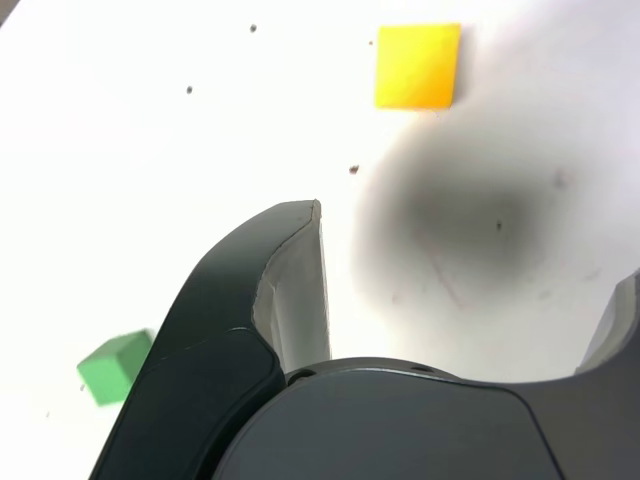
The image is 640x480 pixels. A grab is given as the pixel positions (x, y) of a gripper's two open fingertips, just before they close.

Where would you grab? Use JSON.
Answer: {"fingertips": [[357, 74], [467, 73]]}

